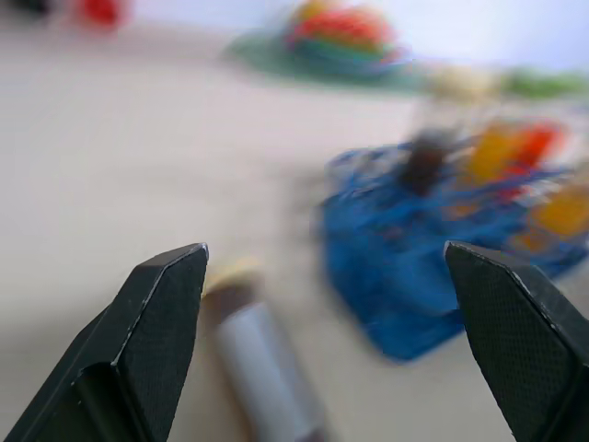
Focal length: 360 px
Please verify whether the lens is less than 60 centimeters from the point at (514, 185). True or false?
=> true
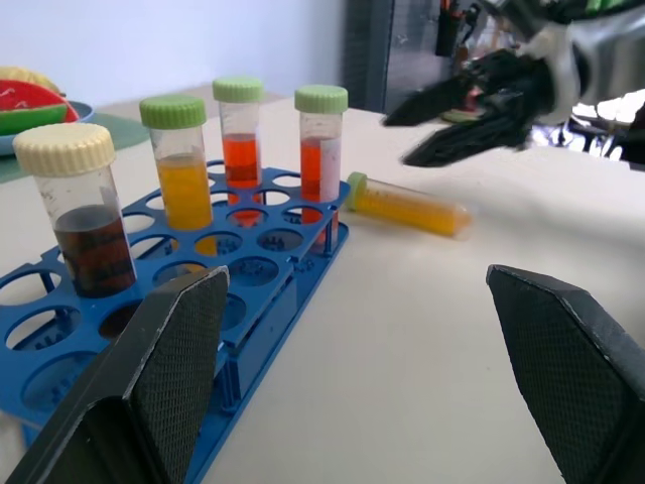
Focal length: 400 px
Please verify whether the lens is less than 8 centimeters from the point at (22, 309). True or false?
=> false
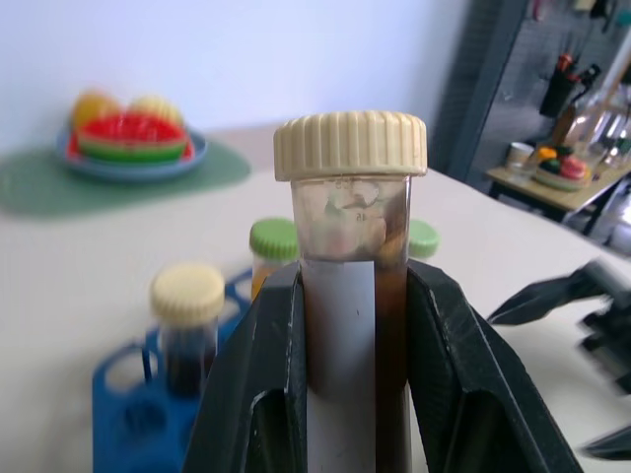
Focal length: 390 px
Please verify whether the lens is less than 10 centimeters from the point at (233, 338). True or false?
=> true
